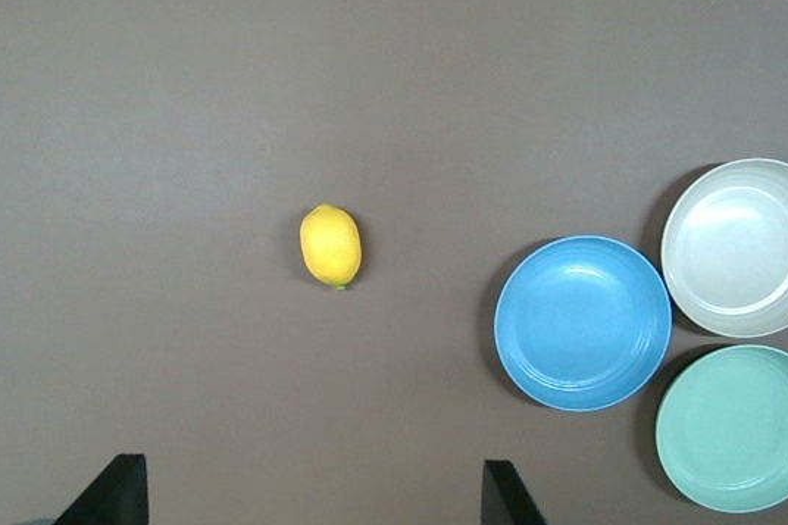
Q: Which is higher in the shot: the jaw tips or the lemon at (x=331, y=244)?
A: The lemon at (x=331, y=244).
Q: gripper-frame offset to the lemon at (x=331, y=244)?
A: 1.1 centimetres to the left, 5.3 centimetres up, 42.7 centimetres forward.
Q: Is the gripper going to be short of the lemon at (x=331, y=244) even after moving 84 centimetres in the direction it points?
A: Nope.
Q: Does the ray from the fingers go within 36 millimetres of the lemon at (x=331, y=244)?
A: Nope.
